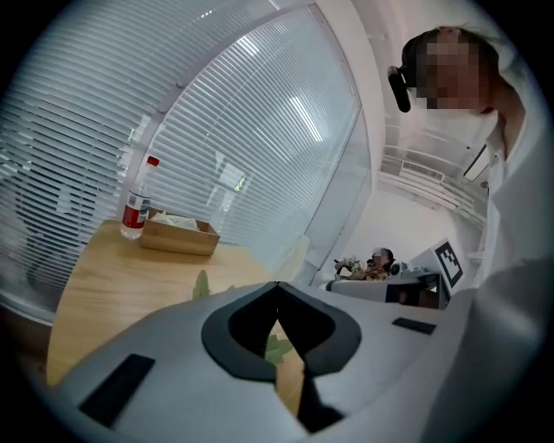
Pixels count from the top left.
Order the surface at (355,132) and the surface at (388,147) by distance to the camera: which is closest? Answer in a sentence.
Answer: It looks like the surface at (355,132) is nearer.
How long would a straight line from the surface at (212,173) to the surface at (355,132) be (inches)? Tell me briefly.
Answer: About 55.0 inches.
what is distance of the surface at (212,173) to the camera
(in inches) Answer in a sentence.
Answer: I'd estimate 17.1 inches.
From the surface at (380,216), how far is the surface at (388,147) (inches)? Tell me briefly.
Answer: Roughly 62.4 inches.
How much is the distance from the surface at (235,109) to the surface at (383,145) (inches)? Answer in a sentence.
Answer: I'd say 124.0 inches.
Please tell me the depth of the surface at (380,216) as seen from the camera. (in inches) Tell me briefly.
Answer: Roughly 97.3 inches.
